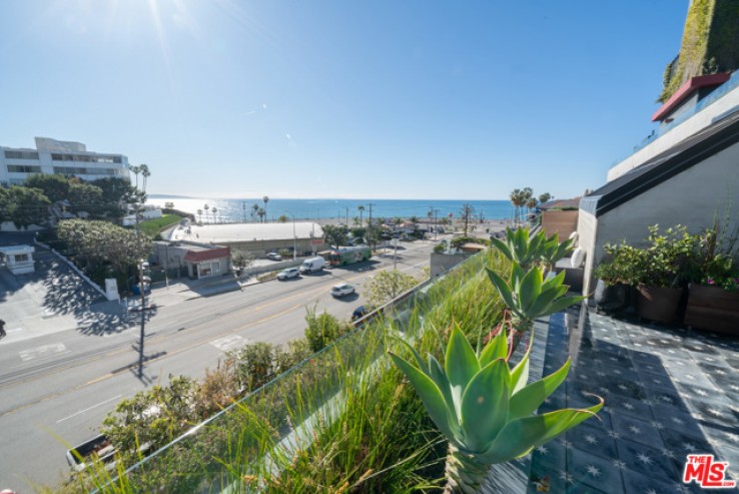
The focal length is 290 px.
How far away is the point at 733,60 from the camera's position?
18703 mm

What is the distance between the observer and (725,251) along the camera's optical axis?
5230 mm

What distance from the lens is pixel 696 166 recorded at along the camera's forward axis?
213 inches

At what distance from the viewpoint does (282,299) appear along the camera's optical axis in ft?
82.3

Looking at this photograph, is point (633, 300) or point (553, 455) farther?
point (633, 300)

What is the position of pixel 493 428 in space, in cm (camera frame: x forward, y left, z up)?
(140, -60, -88)

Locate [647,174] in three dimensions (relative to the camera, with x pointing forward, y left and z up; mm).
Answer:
(5902, -5693, 1477)

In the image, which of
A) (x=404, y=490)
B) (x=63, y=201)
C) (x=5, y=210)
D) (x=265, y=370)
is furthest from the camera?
(x=63, y=201)

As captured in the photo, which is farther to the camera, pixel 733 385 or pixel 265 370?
pixel 265 370

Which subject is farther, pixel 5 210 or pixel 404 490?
pixel 5 210

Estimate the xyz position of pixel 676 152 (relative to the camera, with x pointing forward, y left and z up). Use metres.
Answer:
(5.98, -6.37, 1.95)

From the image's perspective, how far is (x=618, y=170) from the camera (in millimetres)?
18609

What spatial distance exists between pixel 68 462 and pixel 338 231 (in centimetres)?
3868

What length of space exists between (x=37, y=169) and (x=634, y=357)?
282 feet

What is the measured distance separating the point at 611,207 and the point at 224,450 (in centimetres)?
780

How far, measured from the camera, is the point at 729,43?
1844 centimetres

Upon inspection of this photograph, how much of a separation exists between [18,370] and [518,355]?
2251 cm

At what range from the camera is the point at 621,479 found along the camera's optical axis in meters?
2.38

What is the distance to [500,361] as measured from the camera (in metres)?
1.22

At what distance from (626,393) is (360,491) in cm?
373

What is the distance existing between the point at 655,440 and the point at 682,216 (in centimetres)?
500

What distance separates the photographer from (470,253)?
20219 mm

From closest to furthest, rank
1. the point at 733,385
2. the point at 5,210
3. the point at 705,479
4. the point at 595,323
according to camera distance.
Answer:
the point at 705,479
the point at 733,385
the point at 595,323
the point at 5,210
